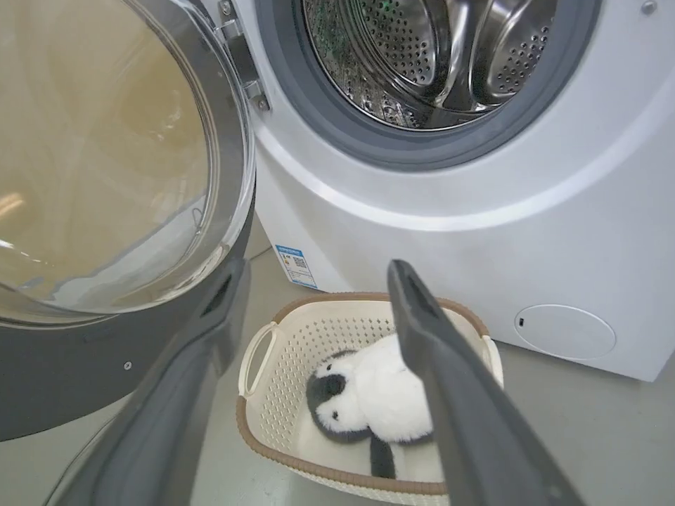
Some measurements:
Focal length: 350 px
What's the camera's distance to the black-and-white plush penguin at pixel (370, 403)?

Its depth is about 0.444 meters.

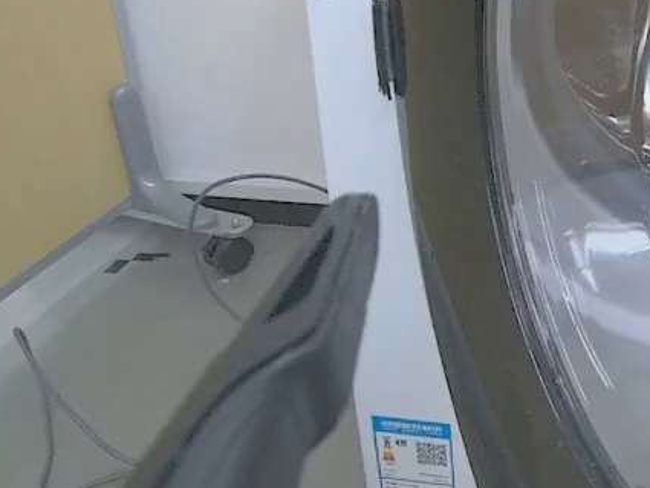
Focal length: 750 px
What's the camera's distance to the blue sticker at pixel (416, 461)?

Its depth is about 0.669 meters.

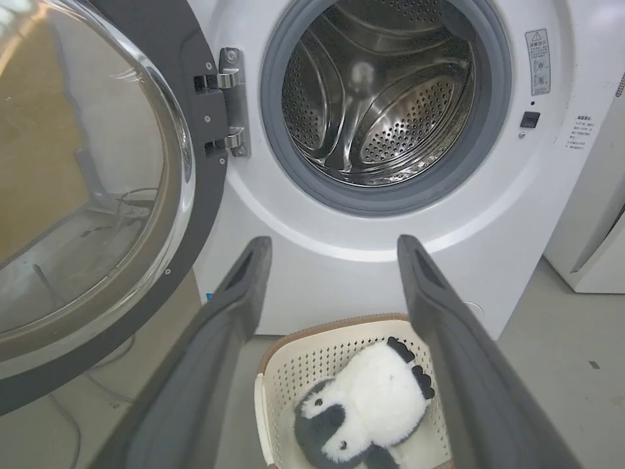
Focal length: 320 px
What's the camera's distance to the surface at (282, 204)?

Its depth is about 0.514 meters.

